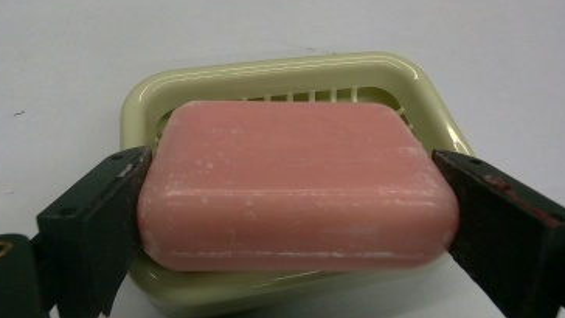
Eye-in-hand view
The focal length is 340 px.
Could you figure out which of the pale green soap dish and the pink soap bar is farther away? Return JSON.
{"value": "pale green soap dish"}

Along whichever side is longest, how long is the pink soap bar? (in centimetres) Return JSON.
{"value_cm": 6.7}

